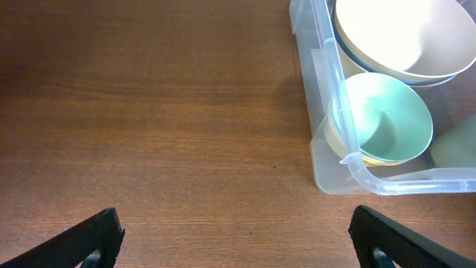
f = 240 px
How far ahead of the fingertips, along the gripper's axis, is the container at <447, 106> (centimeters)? About 29.3 cm, forward only.
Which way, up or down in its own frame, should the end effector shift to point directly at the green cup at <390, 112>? For pointing at the green cup at <390, 112>, the required vertical shift in the gripper's frame is down.
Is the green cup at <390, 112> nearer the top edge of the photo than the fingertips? Yep.
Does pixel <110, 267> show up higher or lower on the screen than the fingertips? In the photo, pixel <110, 267> appears lower than the fingertips.
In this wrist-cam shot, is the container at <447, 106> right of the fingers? yep
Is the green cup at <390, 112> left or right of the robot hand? Confirmed: right.
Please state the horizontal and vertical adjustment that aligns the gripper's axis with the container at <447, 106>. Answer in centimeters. You'd move 33.4 cm to the right and 5.6 cm down.
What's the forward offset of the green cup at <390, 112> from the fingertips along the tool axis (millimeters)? Approximately 238 mm.
